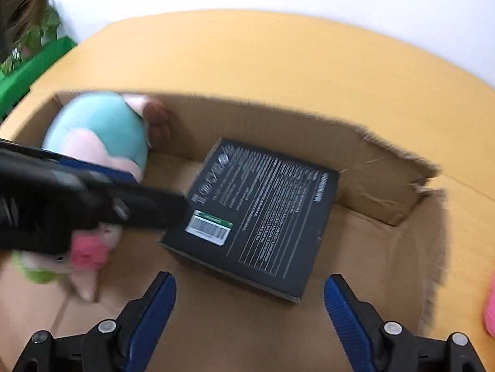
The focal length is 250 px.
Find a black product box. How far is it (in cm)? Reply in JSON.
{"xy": [255, 224], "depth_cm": 18.4}
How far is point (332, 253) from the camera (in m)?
0.209
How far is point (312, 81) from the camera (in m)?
0.334
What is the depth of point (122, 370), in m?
0.058
